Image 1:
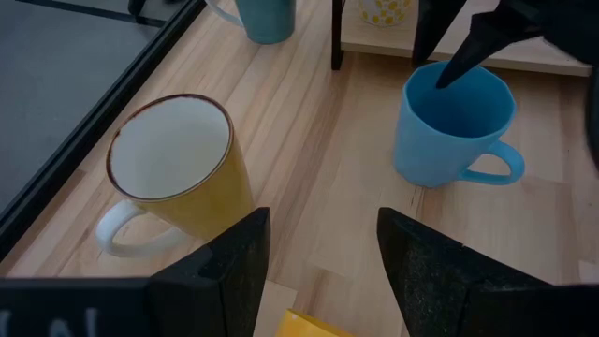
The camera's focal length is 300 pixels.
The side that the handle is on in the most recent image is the left.
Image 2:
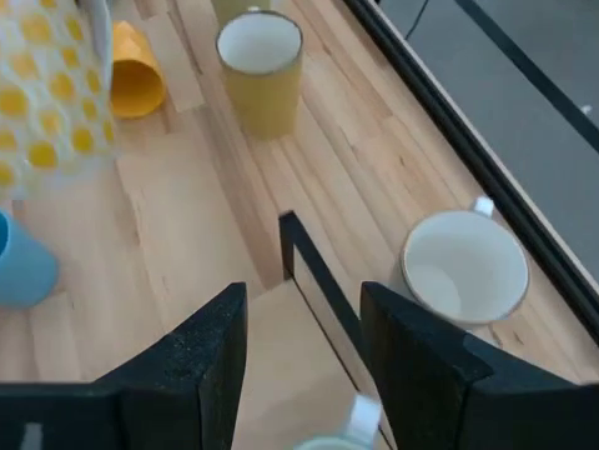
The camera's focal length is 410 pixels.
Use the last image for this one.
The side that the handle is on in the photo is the right.
